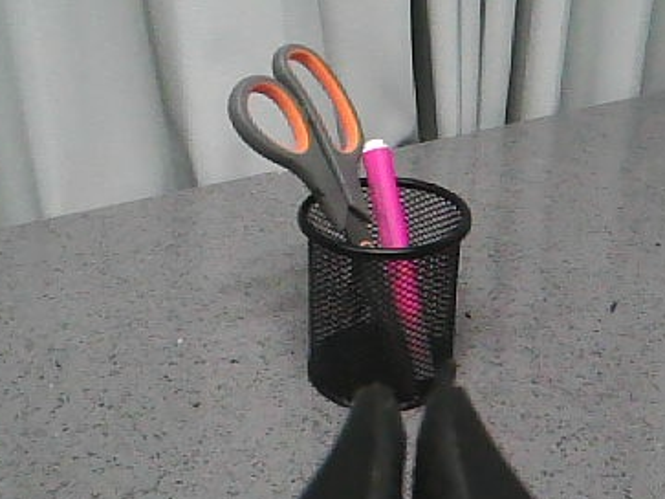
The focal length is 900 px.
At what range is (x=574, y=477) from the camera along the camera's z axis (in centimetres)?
42.9

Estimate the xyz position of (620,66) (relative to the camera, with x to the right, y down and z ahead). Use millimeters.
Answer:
(301, -191, 917)

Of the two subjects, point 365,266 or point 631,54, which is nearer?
point 365,266

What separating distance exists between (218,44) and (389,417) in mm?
601

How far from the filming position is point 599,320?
1.802ft

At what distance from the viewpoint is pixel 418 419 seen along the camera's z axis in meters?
0.101

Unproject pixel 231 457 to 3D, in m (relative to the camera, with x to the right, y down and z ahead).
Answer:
(-0.047, 0.098, 0.442)

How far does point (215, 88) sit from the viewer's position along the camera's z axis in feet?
2.251

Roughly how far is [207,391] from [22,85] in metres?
0.261

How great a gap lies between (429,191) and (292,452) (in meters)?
0.151

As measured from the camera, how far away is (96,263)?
607 mm

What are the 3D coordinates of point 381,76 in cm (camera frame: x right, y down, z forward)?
(4.4, -15.5, 79.8)

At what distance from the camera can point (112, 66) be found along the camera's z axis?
0.633 meters

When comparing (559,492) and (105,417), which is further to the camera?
(105,417)

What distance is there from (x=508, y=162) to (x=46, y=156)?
367 millimetres

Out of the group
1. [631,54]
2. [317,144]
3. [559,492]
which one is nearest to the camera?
[559,492]

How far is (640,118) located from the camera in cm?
86.4

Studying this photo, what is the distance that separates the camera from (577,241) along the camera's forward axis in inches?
25.18

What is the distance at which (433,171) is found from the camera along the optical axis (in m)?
0.747

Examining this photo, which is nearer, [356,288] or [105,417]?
[356,288]

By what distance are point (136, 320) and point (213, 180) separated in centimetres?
20.1

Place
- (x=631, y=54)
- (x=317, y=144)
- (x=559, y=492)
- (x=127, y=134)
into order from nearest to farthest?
1. (x=559, y=492)
2. (x=317, y=144)
3. (x=127, y=134)
4. (x=631, y=54)

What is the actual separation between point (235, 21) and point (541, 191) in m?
0.272
